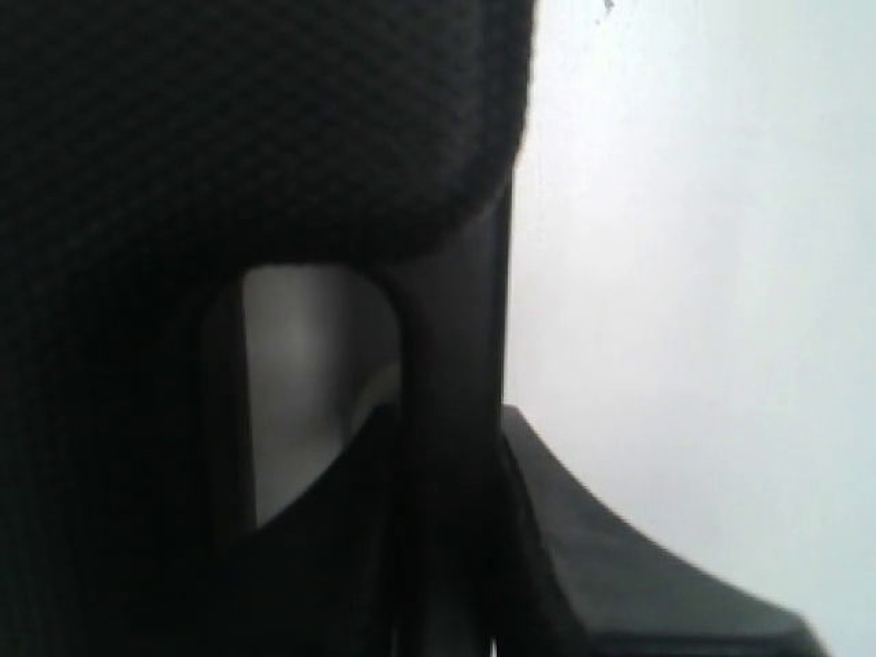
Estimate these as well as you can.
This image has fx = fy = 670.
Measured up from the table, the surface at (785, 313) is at 0.0 cm.
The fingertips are 1.7 cm off the table.
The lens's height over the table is 12.2 cm.
